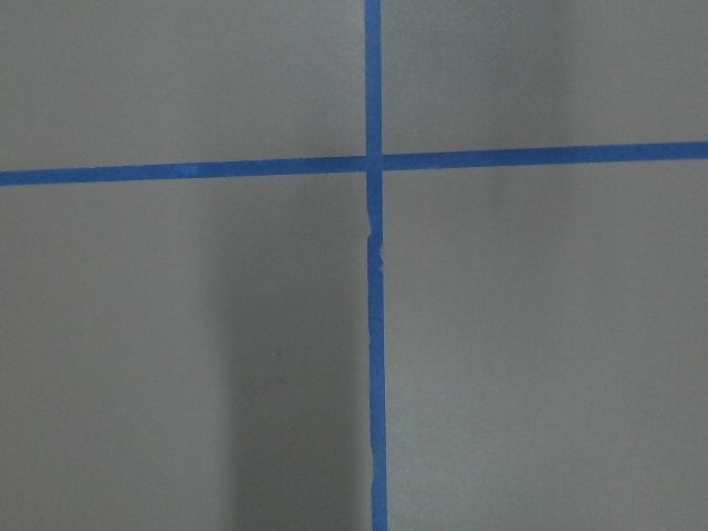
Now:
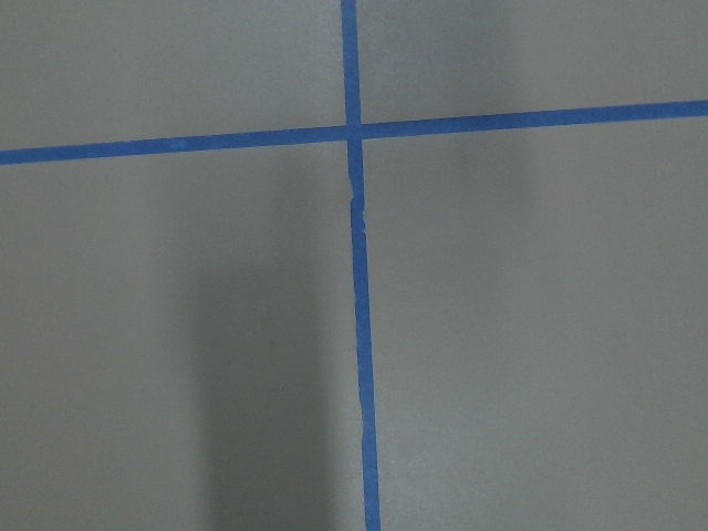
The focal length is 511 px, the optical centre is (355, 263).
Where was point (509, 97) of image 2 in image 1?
[544, 130]
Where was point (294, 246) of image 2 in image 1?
[307, 281]
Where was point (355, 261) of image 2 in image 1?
[371, 300]
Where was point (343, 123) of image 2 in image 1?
[363, 153]
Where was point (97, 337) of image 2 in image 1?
[104, 366]
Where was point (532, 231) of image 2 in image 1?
[563, 277]
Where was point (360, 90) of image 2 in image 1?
[382, 118]
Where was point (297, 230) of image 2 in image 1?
[310, 265]
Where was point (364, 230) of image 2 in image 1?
[381, 268]
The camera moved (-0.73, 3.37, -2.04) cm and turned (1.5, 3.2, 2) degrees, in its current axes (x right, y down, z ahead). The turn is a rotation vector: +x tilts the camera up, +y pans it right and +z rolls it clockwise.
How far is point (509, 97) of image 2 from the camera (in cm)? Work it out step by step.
Match in image 1: (544, 130)
Lens distortion: small
With the camera's turn undone = (544, 130) rotated by (-1.5, -3.2, -2) degrees = (507, 141)
Parallax in y = 141 − 97 = 44 px
Pixels from centre = 141 − 263 = -122 px
Depth = (focal length × move down − pixels from centre × move ahead) ÷ parallax = (511 × 3.37 − (-122) × (-2.04)) ÷ 44 = (1722.07 − 248.88) ÷ 44 = 1473.19 ÷ 44 = 33.5 cm
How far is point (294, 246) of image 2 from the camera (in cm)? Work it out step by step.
Match in image 1: (307, 281)
Lens distortion: small
With the camera's turn undone = (307, 281) rotated by (-1.5, -3.2, -2) degrees = (279, 297)
Parallax in y = 297 − 246 = 51 px
Pixels from centre = 297 − 263 = 34 px
Depth = (focal length × move down − pixels from centre × move ahead) ÷ parallax = (511 × 3.37 − 34 × (-2.04)) ÷ 51 = (1722.07 − (-69.36)) ÷ 51 = 1791.43 ÷ 51 = 35.1 cm
